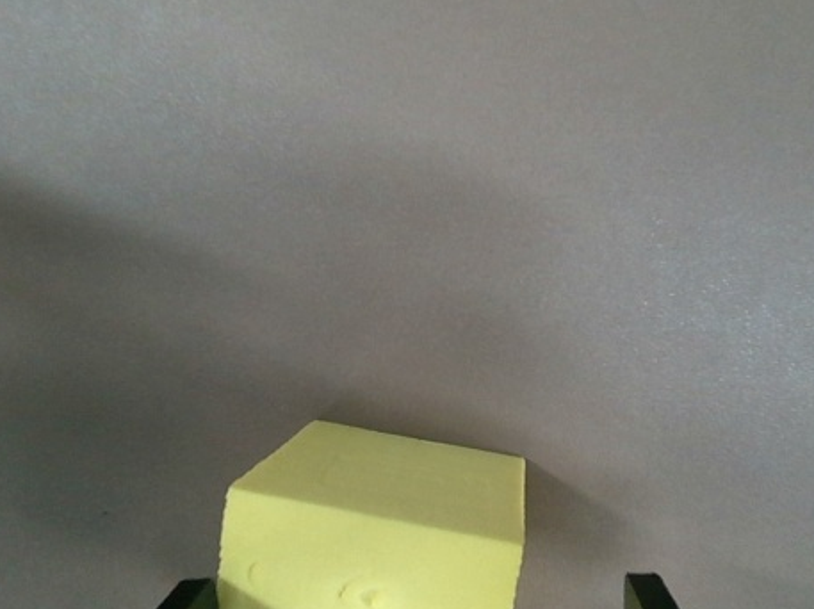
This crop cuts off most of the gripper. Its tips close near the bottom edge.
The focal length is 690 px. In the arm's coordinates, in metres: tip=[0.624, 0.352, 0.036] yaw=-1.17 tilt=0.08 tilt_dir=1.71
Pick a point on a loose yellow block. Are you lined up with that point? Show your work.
Loose yellow block: at (373, 604)
Where the gripper would land: (422, 588)
Gap right in the image ≈ -0.007 m
Gap up in the image ≈ 0.009 m (measured in the arm's xy plane; from this camera angle, the point appears below the landing spot)
Image right, in the arm's axes = (cos(yaw), sin(yaw)) = (cos(-1.17), sin(-1.17)) = (0.390, -0.921)
Image up, in the arm's axes = (-sin(yaw), cos(yaw)) = (0.921, 0.390)
Move = gap right × image right + gap up × image up = -0.007 × (0.390, -0.921) + 0.009 × (0.921, 0.390) = (0.006, 0.010) m
Goal = tip + move = (0.624, 0.352) + (0.006, 0.010) = (0.630, 0.362) m
Distance to move = √(0.006² + 0.010²) = 0.012 m
Lined up (within 0.02 m)? 0.012 < 0.02, so yes
